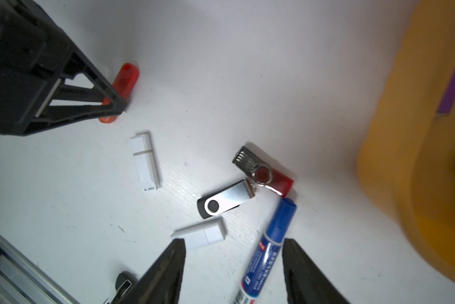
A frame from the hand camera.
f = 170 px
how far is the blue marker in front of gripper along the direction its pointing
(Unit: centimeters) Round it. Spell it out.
Three centimetres.

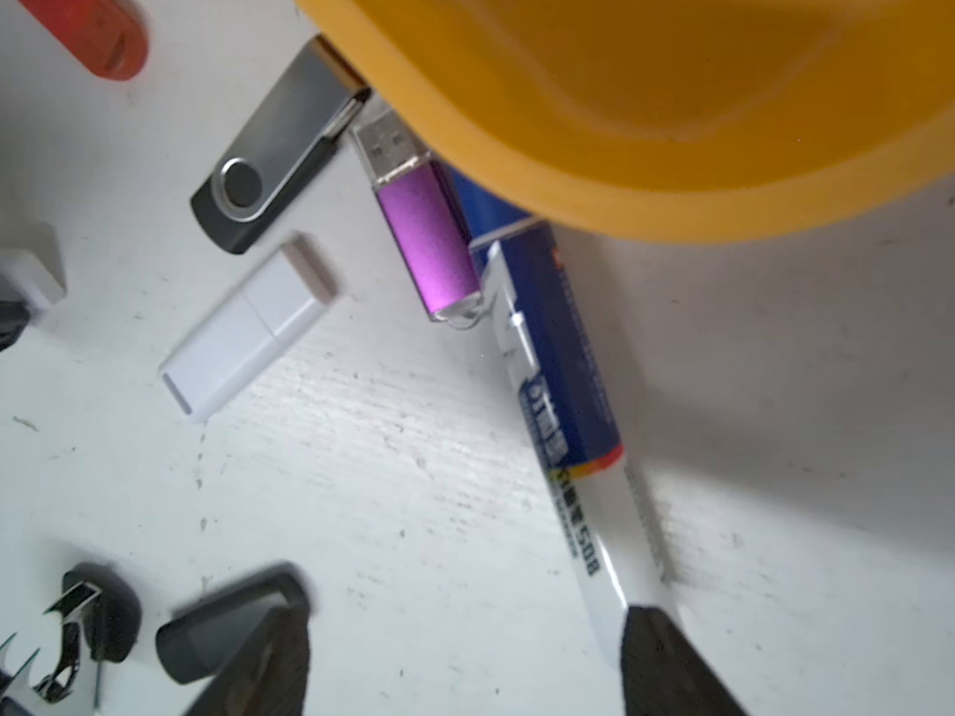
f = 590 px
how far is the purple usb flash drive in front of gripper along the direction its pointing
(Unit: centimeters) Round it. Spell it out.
Eight centimetres.

